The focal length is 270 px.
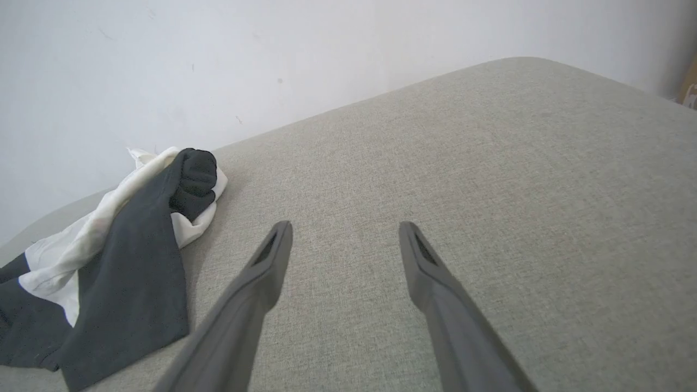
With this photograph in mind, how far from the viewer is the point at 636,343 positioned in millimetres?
119

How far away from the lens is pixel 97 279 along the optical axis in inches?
8.23

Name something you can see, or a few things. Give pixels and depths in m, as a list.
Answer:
- garment (131,256): 0.209 m

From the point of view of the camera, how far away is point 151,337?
19.1 centimetres

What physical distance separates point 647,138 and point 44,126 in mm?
1014

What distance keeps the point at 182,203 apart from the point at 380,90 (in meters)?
0.47

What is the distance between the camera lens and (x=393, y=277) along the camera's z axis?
0.17 m

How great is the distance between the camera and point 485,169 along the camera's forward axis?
8.63 inches

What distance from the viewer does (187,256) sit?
240 mm

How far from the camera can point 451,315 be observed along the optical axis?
0.07 m

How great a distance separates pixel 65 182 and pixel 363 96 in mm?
805

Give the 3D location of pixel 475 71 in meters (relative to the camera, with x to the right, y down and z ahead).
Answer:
(0.196, -0.186, 0.403)

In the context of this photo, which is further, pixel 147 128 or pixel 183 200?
pixel 147 128

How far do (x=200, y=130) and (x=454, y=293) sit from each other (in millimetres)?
677

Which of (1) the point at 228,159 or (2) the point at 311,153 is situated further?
(1) the point at 228,159

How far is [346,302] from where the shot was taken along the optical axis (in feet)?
0.57

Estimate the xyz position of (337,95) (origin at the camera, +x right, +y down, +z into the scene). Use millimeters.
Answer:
(-18, -216, 583)

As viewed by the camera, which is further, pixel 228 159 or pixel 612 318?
pixel 228 159
